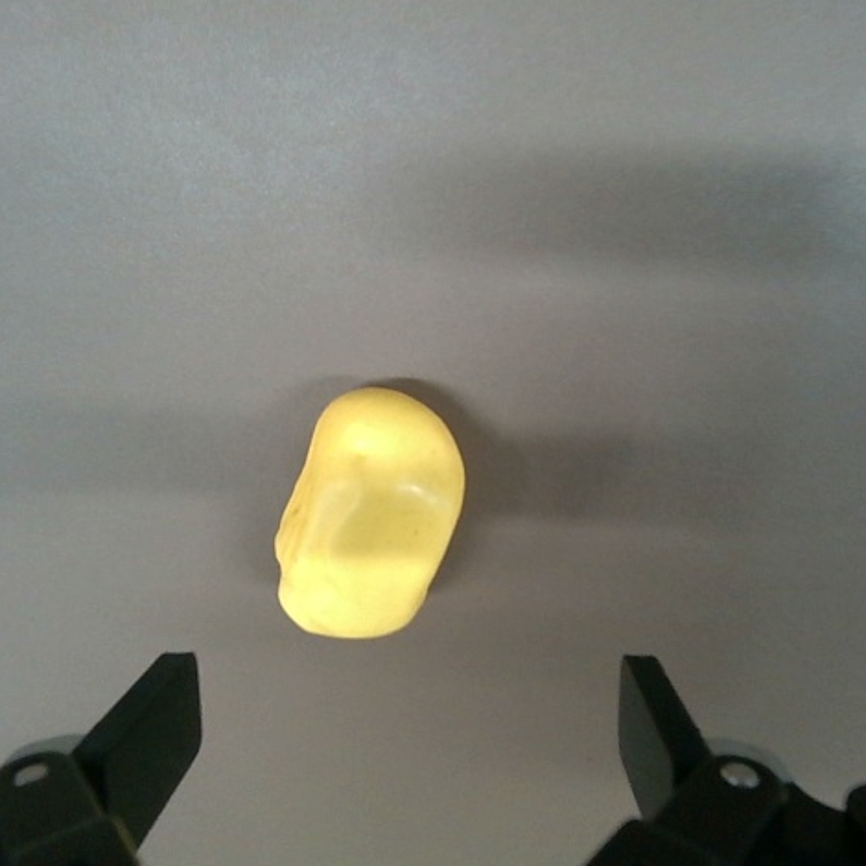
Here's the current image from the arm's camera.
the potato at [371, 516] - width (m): 0.053
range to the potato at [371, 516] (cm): 21.8
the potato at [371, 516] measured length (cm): 8.3
